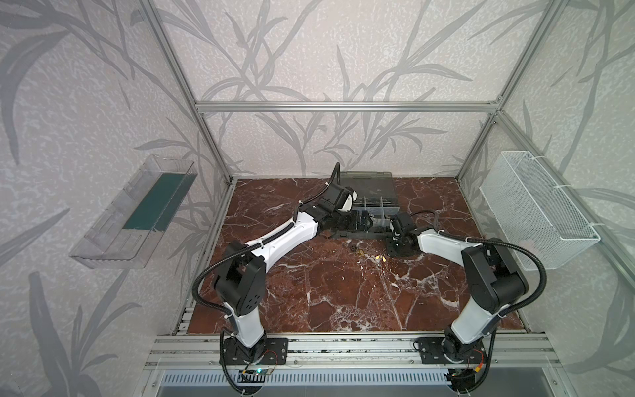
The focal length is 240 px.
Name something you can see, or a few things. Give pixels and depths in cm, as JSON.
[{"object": "aluminium frame post", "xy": [475, 148], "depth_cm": 111.6}, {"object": "aluminium back crossbar", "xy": [486, 107], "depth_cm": 96.6}]
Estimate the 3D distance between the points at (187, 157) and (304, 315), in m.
0.746
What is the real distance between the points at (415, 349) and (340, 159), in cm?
83.4
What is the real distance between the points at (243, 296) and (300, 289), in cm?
44.1
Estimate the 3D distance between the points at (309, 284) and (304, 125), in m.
0.656
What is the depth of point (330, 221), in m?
0.657
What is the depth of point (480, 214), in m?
1.135
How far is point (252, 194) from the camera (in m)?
1.173
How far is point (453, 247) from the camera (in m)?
0.570
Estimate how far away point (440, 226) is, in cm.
106.3
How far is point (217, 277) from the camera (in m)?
0.495
